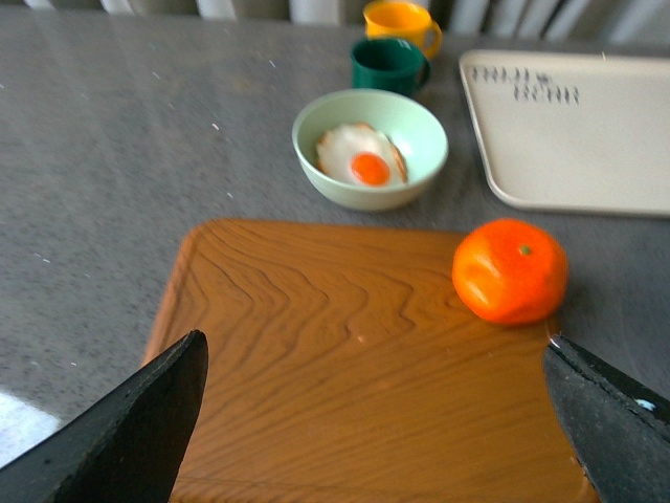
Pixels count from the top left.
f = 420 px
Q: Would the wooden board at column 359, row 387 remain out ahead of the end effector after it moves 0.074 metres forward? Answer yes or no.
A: Yes.
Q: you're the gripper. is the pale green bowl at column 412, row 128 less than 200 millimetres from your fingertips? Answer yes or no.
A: No.
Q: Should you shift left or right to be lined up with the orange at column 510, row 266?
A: right
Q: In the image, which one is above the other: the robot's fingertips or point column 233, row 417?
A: The robot's fingertips.
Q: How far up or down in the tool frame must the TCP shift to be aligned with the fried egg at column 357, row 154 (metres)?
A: 0.041 down
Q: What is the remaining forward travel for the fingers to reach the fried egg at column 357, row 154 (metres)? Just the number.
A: 0.302
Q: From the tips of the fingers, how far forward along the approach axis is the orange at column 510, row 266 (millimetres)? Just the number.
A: 150
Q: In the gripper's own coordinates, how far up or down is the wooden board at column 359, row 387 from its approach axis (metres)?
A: 0.140 down
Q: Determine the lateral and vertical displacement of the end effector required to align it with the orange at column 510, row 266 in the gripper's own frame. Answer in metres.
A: 0.103 right / 0.069 down
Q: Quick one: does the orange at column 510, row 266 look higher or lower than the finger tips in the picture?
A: Higher.
